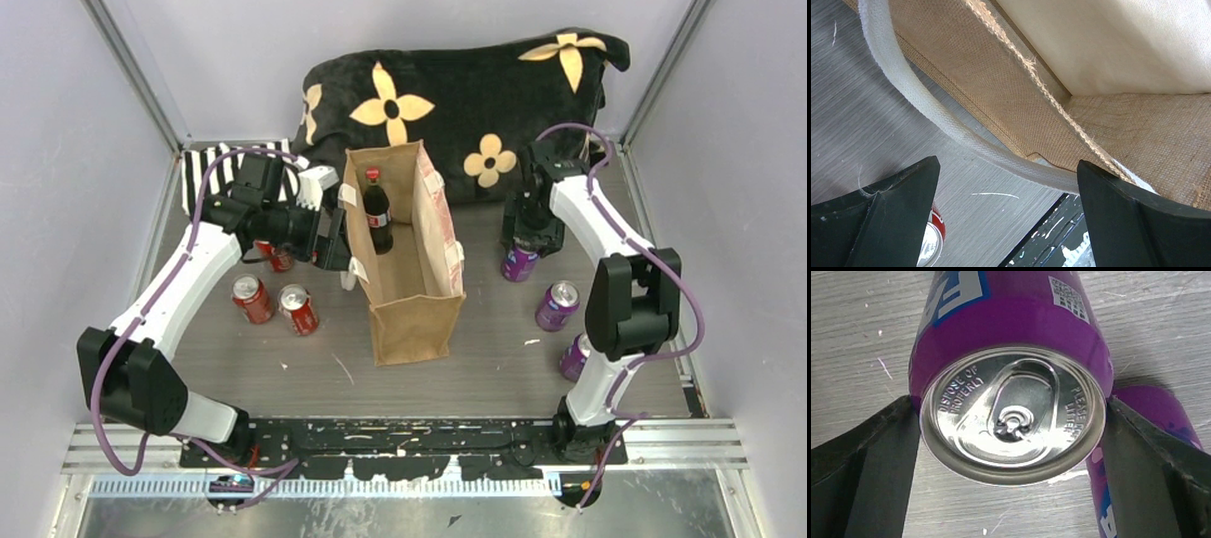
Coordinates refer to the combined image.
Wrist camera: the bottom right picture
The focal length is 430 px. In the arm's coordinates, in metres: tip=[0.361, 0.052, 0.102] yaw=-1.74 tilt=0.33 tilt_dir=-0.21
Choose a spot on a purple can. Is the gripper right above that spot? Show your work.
Purple can: pixel (1005, 306)
Where the gripper would land: (1009, 404)
Error right in the picture: about 0.000 m
Error up in the picture: about 0.043 m
Picture right, in the arm's axes = (cos(yaw), sin(yaw)) = (cos(-1.74), sin(-1.74)) = (-0.168, -0.986)
Picture up, in the arm's axes = (-sin(yaw), cos(yaw)) = (0.986, -0.168)
Move = error right * picture right + error up * picture up = 0.000 * (-0.168, -0.986) + 0.043 * (0.986, -0.168) = (0.042, -0.007) m
New position = tip + move = (0.361, 0.052) + (0.042, -0.007) = (0.403, 0.045) m
Length of the move = sqrt(0.042^2 + (-0.007)^2) = 0.043 m
Lined up (within 0.02 m)? 0.043 >= 0.02, so no
